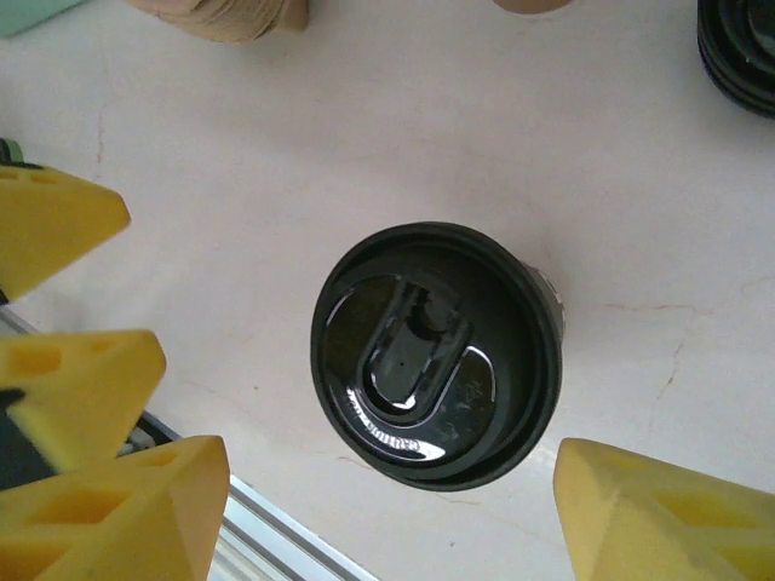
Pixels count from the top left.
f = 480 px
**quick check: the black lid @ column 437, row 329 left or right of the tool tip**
Right.

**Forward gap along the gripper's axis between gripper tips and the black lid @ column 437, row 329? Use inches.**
2.1 inches.

